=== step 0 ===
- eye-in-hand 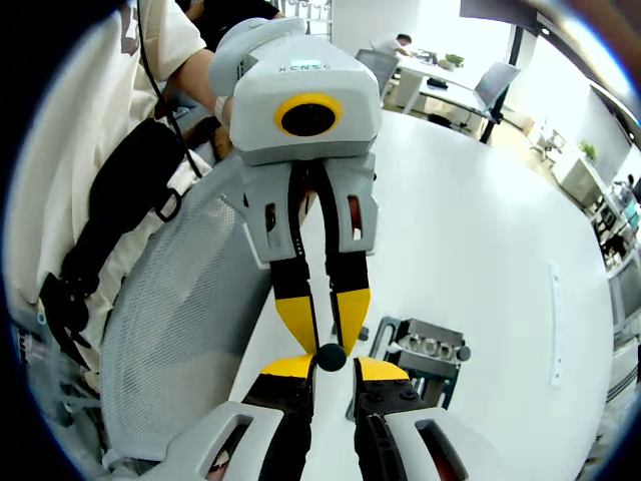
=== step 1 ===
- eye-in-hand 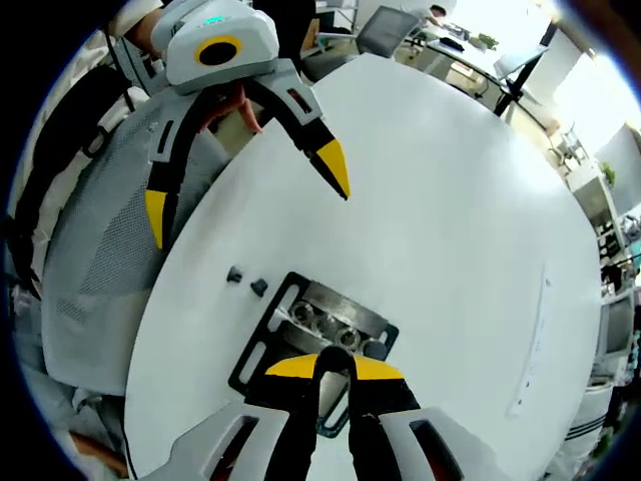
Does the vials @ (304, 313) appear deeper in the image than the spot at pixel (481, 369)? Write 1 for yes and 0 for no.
0
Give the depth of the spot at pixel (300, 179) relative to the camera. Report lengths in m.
0.265 metres.
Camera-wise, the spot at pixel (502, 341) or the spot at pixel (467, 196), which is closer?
The spot at pixel (502, 341).
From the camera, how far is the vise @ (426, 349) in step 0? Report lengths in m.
0.211 metres.
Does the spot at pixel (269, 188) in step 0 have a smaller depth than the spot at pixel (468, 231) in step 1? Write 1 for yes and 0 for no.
1
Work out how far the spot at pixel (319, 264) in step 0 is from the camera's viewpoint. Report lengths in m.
0.322 metres.
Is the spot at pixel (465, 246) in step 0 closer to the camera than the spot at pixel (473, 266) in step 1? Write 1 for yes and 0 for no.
0
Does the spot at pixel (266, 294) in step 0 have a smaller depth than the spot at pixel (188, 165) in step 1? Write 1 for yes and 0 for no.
0
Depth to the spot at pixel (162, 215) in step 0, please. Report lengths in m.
0.177 metres.
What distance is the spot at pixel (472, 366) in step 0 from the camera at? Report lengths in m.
0.235 metres.
